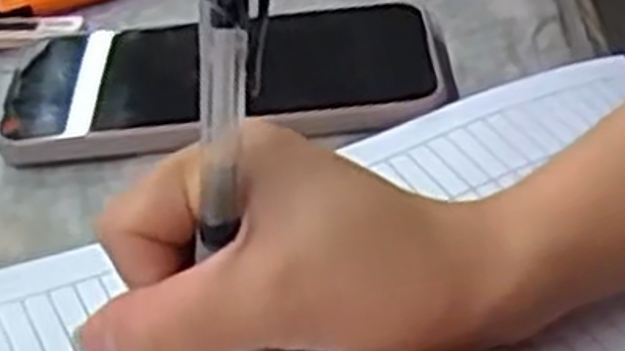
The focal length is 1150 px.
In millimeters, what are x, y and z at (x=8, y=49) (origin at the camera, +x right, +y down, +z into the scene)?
(-127, -53, 488)

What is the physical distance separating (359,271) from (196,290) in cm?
3.8

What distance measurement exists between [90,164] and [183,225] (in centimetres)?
14.1

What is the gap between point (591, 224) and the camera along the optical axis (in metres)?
0.288

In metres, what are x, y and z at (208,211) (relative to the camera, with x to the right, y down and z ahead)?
(-0.025, 0.009, 0.275)

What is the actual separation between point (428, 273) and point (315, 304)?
29mm

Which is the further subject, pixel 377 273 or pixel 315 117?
pixel 315 117

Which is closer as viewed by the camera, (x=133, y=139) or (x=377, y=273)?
(x=377, y=273)

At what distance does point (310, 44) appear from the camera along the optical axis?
45.8 centimetres

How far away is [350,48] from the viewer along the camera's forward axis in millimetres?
454

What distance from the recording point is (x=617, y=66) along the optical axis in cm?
42.9

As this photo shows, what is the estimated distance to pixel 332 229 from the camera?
0.275 m

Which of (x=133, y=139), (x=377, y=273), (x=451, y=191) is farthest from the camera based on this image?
(x=133, y=139)

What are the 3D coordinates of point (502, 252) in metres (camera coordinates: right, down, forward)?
(0.047, 0.019, 0.283)

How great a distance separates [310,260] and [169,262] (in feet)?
0.117

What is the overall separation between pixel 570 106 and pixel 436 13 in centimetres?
8.8

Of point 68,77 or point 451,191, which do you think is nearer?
point 451,191

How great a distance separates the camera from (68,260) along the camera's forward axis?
36.6 cm

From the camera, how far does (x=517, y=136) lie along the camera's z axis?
1.302 feet

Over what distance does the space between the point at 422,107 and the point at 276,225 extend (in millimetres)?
148

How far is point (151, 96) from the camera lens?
0.431 metres

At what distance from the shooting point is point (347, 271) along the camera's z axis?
0.272 meters

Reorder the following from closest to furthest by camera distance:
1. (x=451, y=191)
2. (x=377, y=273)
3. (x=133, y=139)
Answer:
(x=377, y=273) → (x=451, y=191) → (x=133, y=139)
